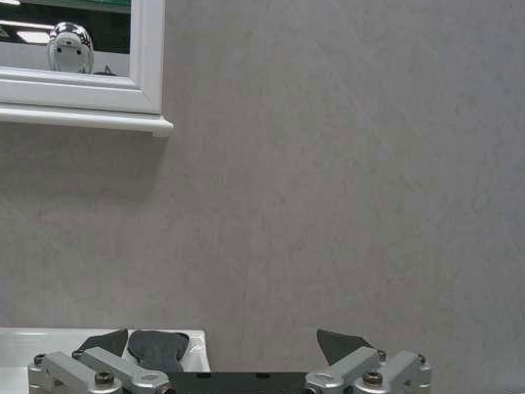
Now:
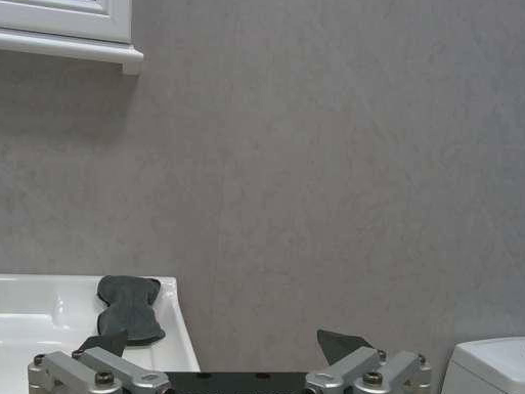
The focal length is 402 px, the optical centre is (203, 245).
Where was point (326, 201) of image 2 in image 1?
[354, 252]
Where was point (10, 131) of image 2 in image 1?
[47, 194]
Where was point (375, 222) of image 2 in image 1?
[404, 272]
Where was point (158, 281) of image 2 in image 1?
[186, 336]
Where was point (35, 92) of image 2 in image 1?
[70, 157]
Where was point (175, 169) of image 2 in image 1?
[203, 225]
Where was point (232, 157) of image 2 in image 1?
[259, 212]
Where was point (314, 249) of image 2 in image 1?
[343, 300]
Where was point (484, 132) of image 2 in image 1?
[517, 179]
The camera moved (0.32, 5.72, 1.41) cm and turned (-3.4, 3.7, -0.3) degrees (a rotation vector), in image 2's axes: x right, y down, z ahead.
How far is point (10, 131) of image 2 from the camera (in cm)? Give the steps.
In image 1: (47, 194)
Lens distortion: small
Corrected for the turn = (47, 194) rotated by (3.4, -3.7, 0.3) degrees = (15, 167)
Parallax in y = 167 − 131 = 36 px
Pixels from centre = 167 − 245 = -78 px
Depth = (focal length × move down − pixels from centre × move ahead) / parallax = (402 × 5.72 − (-78) × 1.41) / 36 = (2299.44 − (-109.98)) / 36 = 2409.42 / 36 = 66.9 cm
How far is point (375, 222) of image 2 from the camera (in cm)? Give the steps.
In image 1: (404, 272)
Lens distortion: small
Corrected for the turn = (404, 272) rotated by (3.4, -3.7, 0.3) degrees = (372, 249)
Parallax in y = 249 − 222 = 27 px
Pixels from centre = 249 − 245 = 4 px
Depth = (focal length × move down − pixels from centre × move ahead) / parallax = (402 × 5.72 − 4 × 1.41) / 27 = (2299.44 − 5.64) / 27 = 2293.8 / 27 = 85.0 cm
